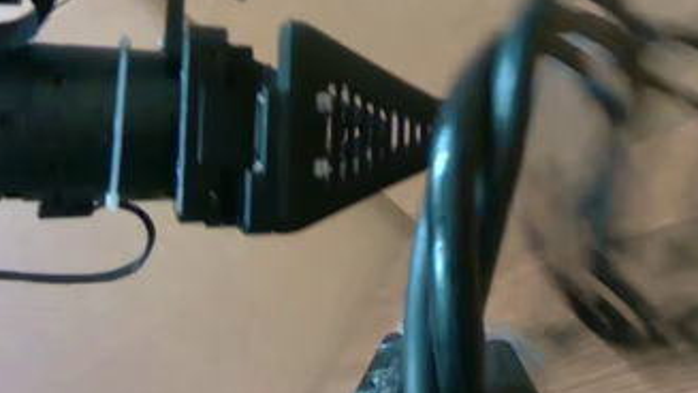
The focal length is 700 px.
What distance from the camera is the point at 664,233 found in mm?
607

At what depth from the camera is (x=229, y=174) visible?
23.1cm

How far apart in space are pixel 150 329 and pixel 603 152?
64.3 centimetres

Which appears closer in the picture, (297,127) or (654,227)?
(297,127)

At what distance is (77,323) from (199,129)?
81.7 centimetres

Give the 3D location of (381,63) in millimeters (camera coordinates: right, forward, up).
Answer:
(44, 917, 177)

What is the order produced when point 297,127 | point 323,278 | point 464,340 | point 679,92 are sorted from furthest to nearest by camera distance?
point 323,278 > point 679,92 > point 297,127 > point 464,340

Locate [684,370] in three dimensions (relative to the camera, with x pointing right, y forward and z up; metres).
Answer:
(0.243, 0.485, -0.128)

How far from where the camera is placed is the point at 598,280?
2.135ft

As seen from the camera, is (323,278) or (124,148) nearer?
(124,148)

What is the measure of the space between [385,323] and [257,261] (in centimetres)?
22.0

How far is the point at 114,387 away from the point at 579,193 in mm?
637

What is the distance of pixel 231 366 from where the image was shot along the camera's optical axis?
105.2 cm

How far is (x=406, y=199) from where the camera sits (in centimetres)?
115.7

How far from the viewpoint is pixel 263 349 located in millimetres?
1081

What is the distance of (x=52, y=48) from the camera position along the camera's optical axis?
251 millimetres

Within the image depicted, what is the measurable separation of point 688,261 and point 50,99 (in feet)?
1.64

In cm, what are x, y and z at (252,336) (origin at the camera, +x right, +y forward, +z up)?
(-13.3, 107.8, -20.1)

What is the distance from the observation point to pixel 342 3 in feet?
2.86

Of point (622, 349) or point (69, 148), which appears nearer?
point (69, 148)

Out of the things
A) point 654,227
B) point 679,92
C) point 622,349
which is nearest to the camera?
point 622,349

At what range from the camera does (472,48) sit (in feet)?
2.64

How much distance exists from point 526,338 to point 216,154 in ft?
1.77
